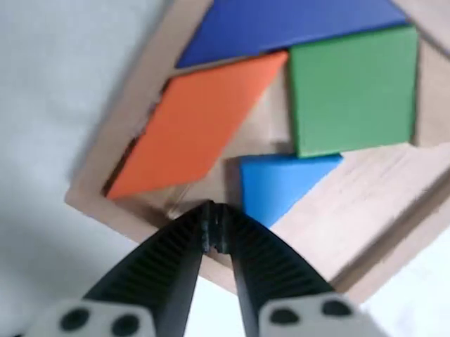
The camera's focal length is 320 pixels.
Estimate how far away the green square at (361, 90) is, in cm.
9.3
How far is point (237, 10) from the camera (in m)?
0.090
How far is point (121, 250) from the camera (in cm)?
12.9
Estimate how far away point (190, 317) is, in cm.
14.3
